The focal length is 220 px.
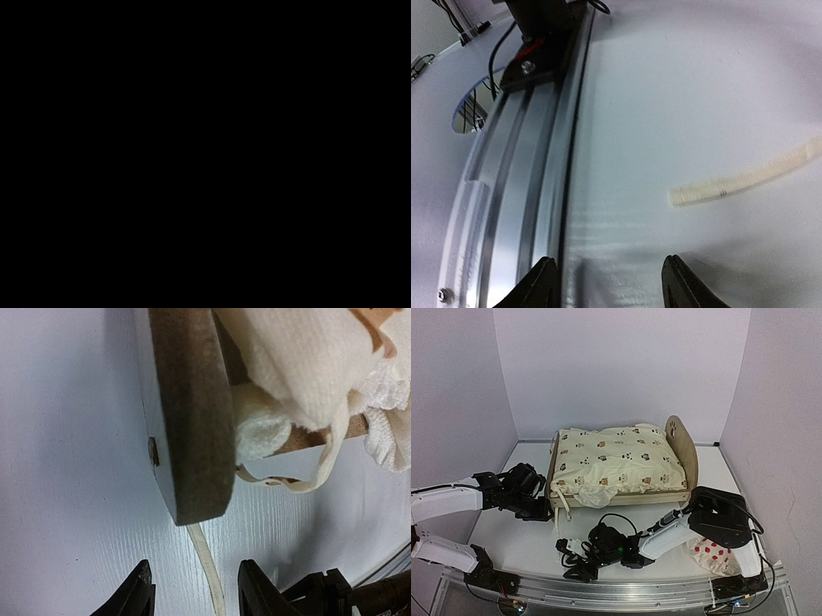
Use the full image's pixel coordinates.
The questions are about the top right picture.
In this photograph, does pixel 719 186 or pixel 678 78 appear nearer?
pixel 719 186

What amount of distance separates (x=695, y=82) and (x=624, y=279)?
0.485 ft

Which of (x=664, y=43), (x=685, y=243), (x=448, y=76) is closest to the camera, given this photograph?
(x=685, y=243)

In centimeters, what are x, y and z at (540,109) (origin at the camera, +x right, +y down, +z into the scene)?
(-5.9, -3.7, 17.2)

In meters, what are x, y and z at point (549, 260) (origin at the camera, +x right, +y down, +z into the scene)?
(-0.029, 0.049, 0.091)

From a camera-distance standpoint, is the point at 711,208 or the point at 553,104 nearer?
the point at 711,208

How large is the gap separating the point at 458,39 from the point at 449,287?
1.900ft

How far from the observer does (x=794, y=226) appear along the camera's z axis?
0.290ft

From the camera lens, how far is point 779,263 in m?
0.08

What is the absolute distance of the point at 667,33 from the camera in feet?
0.69

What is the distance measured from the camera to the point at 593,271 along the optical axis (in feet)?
0.35

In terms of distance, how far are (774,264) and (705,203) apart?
0.05 m

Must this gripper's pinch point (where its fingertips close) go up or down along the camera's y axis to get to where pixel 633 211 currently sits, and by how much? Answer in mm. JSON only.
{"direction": "up", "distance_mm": 21}

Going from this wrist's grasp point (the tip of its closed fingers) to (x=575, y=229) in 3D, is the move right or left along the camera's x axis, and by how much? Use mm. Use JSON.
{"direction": "left", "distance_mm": 20}

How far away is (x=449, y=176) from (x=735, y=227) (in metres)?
0.22

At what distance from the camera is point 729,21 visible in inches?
8.11

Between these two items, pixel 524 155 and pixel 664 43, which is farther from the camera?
pixel 664 43

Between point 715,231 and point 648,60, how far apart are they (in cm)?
15.4

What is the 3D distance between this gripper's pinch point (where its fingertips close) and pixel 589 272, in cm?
2.0

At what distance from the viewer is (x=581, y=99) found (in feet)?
0.59

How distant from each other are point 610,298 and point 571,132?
0.376 feet

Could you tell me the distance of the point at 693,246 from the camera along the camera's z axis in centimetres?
10.1

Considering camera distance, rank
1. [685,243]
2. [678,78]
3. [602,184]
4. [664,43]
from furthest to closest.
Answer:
[664,43] > [678,78] > [602,184] > [685,243]

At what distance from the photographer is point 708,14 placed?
22.4 cm

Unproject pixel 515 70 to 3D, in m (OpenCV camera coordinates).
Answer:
(-0.098, -0.086, 0.198)

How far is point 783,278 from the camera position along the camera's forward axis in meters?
0.08

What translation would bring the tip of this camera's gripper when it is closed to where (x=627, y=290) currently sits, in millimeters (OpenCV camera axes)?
(8, 16, 3)
